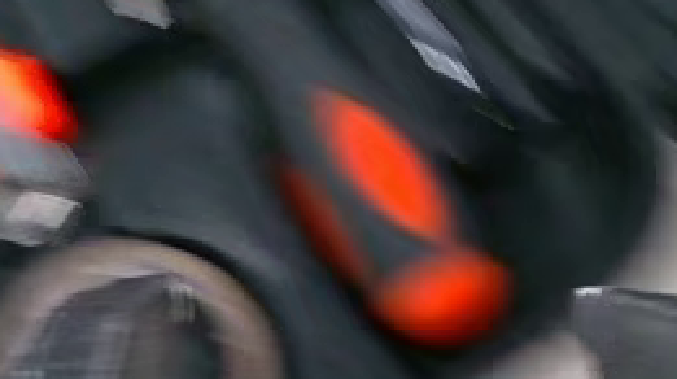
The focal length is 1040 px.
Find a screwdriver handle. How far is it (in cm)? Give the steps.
Position in the image: (374, 208)
Opposite edges: (286, 190), (387, 117)
Apparent size = √((387 - 286)² + (190 - 117)²) = 125 px
True size ≈ 2.3 cm
Distance from the camera = focal length · true size / apparent size = 1040 · 2.3 / 125 = 19.1 cm
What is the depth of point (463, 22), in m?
0.202
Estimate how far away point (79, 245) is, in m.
0.191
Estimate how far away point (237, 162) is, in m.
0.191
